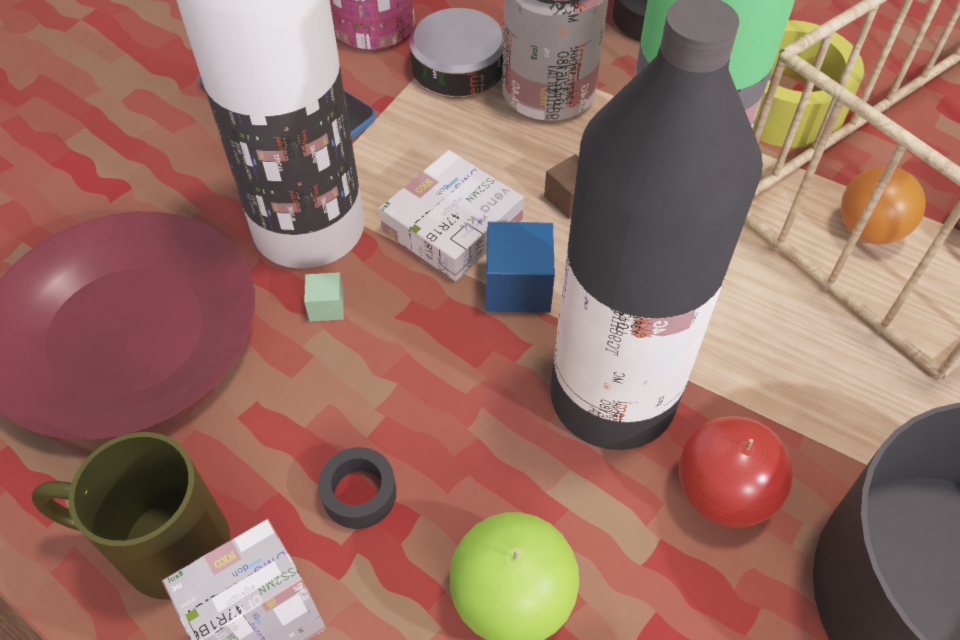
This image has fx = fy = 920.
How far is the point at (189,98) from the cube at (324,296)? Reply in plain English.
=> About 27.3 cm, straight-line.
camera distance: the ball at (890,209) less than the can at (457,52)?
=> yes
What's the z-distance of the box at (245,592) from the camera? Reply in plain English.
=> Approximately 47.0 cm.
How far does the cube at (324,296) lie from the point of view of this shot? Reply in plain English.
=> It's roughly 65.6 cm from the lens.
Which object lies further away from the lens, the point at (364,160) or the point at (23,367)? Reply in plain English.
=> The point at (364,160) sits farther back.
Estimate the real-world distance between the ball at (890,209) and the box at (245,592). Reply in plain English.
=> It comes to 51.1 cm.
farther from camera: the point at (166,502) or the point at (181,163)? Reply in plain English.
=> The point at (181,163) sits farther back.
